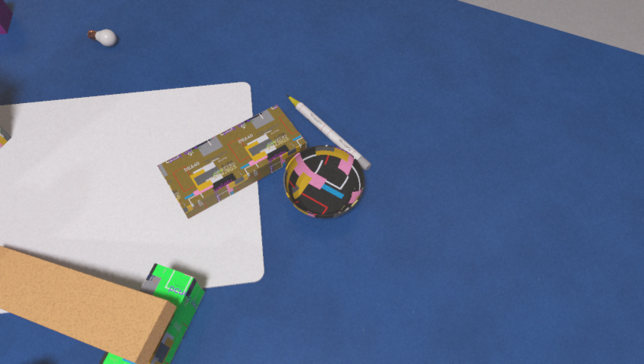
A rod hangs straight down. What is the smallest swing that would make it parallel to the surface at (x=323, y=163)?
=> 41°.
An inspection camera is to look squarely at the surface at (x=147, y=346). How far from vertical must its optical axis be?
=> 73°.
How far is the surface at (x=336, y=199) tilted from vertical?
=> 90°.
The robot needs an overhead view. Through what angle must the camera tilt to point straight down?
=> 29°.
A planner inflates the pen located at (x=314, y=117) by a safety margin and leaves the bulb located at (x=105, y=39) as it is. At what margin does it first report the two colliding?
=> 0.248 metres.
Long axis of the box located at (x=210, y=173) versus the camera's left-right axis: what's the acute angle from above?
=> 34°.
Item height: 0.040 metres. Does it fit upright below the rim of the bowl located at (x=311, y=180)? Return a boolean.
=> False
